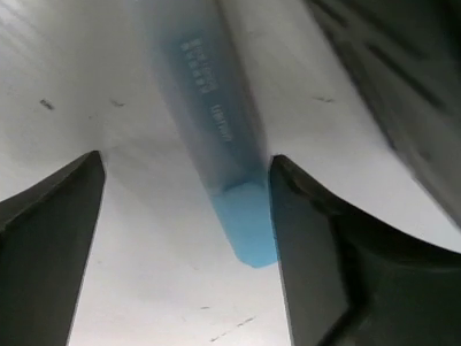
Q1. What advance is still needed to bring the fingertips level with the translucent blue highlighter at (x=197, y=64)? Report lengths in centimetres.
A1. That'd be 1.1cm.

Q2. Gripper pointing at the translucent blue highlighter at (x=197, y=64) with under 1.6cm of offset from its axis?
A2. no

